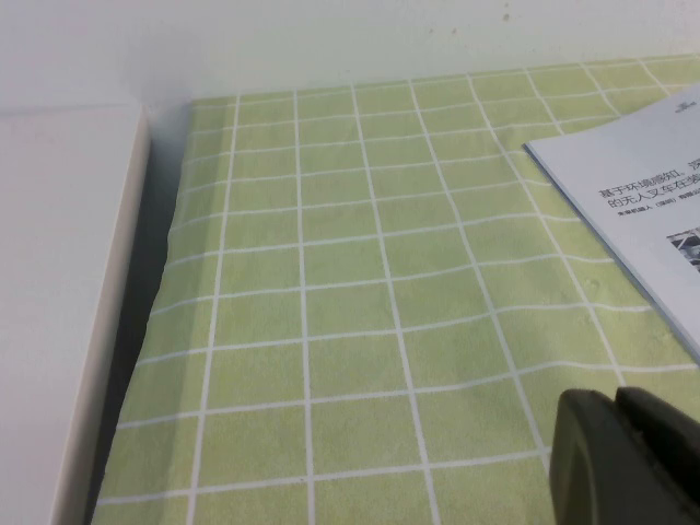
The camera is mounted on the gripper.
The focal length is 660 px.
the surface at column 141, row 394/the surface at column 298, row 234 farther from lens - The surface at column 298, row 234.
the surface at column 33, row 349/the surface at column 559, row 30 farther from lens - The surface at column 559, row 30.
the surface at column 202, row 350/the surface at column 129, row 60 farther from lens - The surface at column 129, row 60.
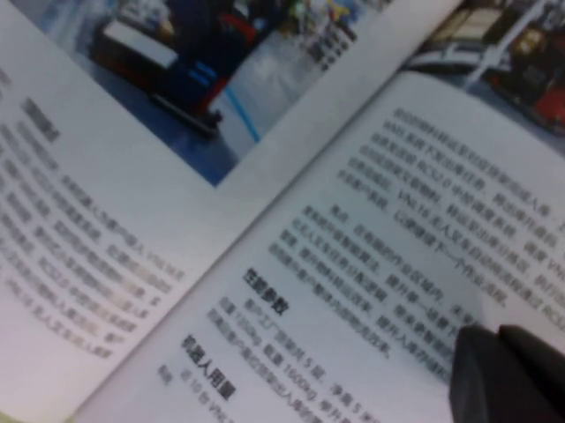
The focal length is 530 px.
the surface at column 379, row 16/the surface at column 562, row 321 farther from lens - The surface at column 379, row 16.
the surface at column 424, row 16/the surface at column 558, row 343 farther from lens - The surface at column 424, row 16.
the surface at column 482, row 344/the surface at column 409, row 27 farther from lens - The surface at column 409, row 27.
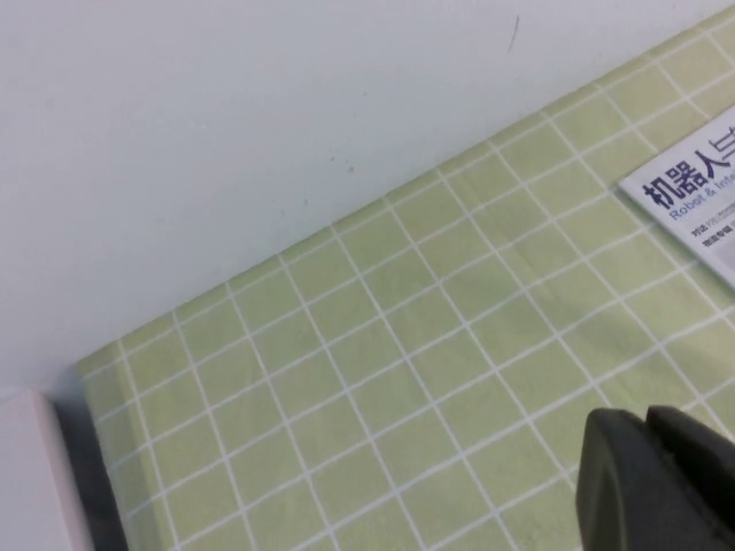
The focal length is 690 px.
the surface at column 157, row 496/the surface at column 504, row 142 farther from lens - The surface at column 504, row 142.
